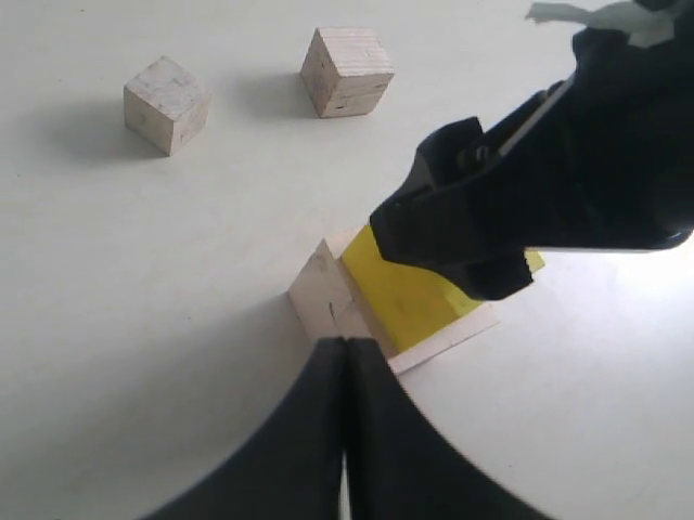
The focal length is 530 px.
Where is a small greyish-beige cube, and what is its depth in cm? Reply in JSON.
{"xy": [165, 100], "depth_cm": 34.3}
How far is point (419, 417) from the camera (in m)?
0.084
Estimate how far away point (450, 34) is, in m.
0.546
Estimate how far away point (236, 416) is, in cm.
30.6
